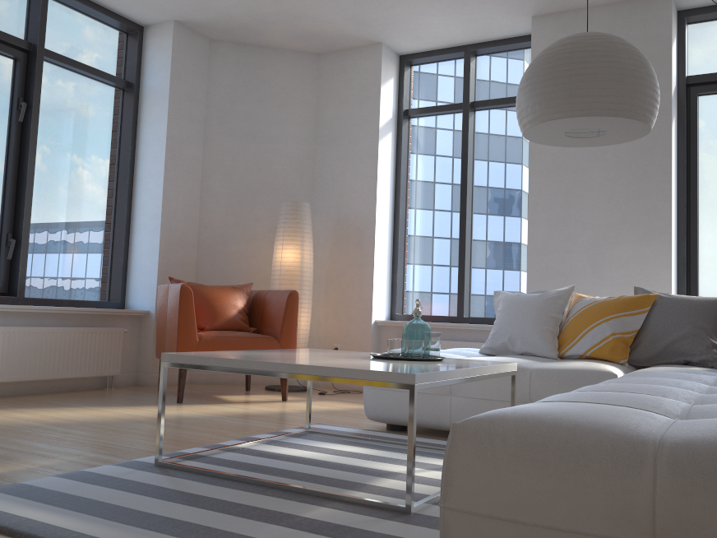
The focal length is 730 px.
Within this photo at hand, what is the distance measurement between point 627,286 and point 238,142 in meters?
3.40

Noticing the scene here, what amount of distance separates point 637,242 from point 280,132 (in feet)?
10.3

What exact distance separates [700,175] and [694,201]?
0.21 m

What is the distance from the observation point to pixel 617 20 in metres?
5.35

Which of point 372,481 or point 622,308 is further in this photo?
point 622,308

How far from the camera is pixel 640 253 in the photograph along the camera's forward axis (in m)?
5.16

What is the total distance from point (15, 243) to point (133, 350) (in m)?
1.24

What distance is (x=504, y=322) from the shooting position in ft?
14.4

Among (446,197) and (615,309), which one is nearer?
(615,309)

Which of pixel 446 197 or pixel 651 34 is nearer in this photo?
pixel 651 34

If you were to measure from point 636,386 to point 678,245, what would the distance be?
3372 millimetres

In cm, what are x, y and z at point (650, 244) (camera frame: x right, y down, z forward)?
(203, -17, 513)

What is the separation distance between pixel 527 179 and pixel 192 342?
304 centimetres

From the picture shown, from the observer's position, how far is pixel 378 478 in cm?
278

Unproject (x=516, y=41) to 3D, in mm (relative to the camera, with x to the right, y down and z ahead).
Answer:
(1317, -1893, 6064)

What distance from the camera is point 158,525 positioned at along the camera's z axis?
6.70 feet

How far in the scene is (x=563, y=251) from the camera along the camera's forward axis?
17.8ft

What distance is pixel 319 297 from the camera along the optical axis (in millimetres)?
6404

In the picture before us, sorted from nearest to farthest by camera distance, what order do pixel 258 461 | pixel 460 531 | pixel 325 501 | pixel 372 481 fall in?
pixel 460 531 → pixel 325 501 → pixel 372 481 → pixel 258 461

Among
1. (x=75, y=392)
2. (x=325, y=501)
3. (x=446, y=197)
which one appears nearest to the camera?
(x=325, y=501)

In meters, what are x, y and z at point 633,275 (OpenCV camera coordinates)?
(1.93, 0.04, 5.17)

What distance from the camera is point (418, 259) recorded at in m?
6.48

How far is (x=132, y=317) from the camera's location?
18.9 ft
